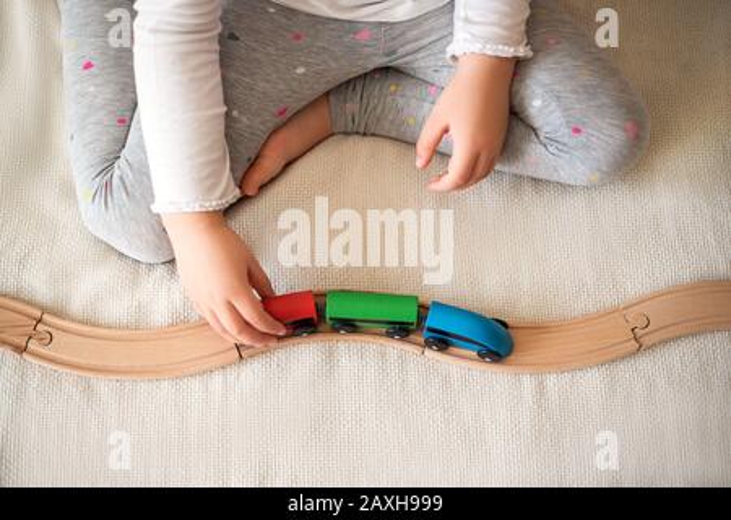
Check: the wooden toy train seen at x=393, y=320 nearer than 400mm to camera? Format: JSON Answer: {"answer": false}
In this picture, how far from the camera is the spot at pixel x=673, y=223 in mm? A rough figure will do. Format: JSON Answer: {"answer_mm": 1077}
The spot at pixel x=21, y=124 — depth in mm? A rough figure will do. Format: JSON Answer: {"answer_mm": 1122}
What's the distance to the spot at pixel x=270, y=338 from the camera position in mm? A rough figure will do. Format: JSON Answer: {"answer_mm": 1013}
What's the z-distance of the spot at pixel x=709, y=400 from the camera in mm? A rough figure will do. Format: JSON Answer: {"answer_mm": 1027}
